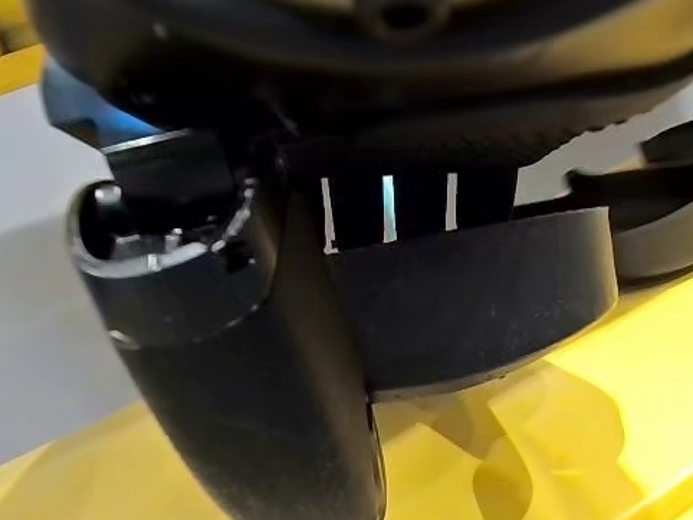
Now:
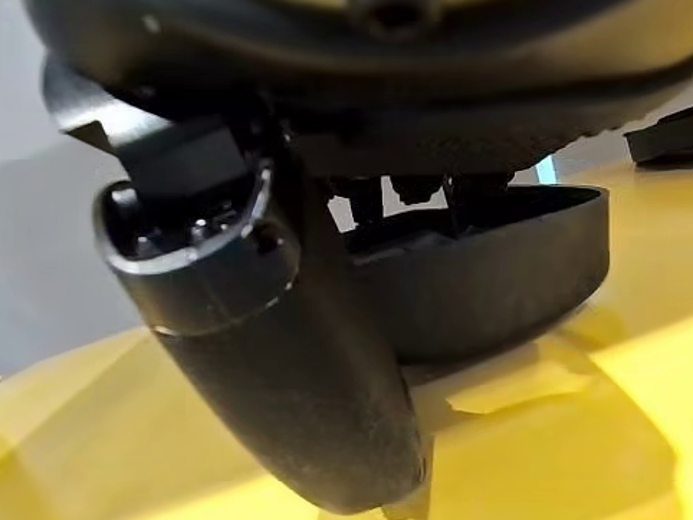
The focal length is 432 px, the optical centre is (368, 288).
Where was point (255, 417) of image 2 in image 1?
on the gripper
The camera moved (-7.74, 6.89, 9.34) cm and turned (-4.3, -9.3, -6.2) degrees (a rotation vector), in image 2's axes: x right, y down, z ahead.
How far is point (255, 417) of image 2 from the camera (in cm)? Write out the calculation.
Match in image 1: it moves with the camera, so can't triangulate
Depth ≈ 6.3 cm
